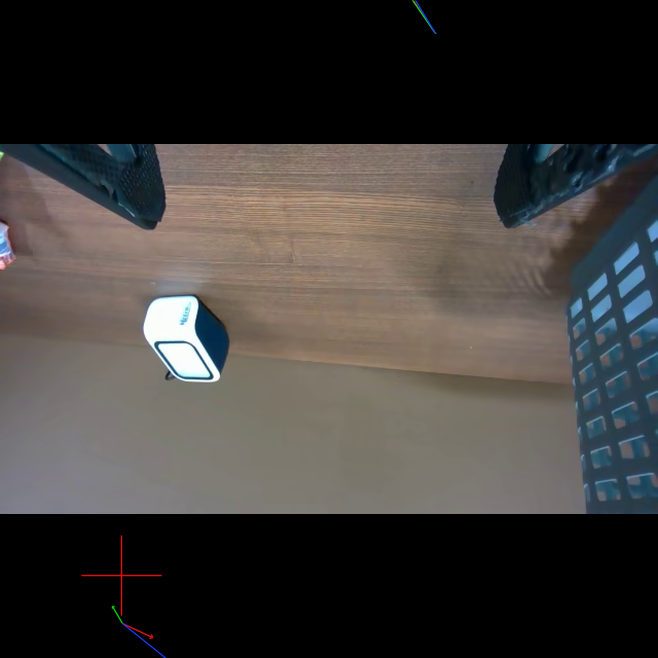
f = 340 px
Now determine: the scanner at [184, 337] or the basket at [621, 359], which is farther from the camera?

the scanner

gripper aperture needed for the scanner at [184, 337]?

117 millimetres

